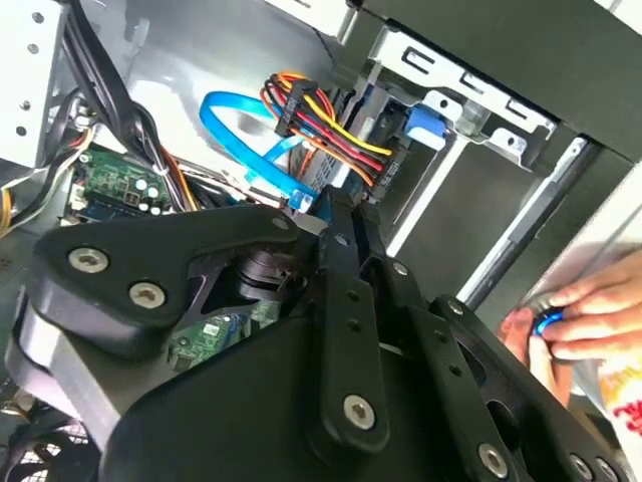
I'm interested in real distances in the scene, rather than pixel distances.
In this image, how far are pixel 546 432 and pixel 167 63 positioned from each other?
30.2 cm

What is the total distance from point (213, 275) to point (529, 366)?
411 millimetres

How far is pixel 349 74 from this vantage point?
0.14 metres

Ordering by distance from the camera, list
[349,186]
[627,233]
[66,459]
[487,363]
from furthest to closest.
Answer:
1. [627,233]
2. [66,459]
3. [349,186]
4. [487,363]

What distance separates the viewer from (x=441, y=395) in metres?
0.07

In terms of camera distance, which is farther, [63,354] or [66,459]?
[66,459]

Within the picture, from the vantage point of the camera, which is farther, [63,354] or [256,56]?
[256,56]

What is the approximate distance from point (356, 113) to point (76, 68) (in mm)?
133

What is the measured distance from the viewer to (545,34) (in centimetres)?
13.8

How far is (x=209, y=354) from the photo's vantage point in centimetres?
39.6

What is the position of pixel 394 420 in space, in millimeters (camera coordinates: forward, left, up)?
(73, -14, -33)

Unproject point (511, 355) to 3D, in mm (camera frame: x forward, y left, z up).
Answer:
(107, -52, -32)

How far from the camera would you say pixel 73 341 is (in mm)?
64

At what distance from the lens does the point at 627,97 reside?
0.494ft

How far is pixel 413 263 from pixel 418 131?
0.440 feet

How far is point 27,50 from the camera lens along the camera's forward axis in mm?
133

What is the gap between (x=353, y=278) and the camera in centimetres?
9.8

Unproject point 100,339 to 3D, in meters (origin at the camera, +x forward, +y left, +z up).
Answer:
(0.065, 0.036, -0.017)

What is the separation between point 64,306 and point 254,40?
26.5 centimetres

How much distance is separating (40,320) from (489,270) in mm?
178

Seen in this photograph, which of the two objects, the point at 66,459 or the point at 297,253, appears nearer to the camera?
the point at 297,253

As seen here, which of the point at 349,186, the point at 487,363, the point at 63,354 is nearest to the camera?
the point at 63,354

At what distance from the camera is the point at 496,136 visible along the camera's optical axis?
0.17 metres
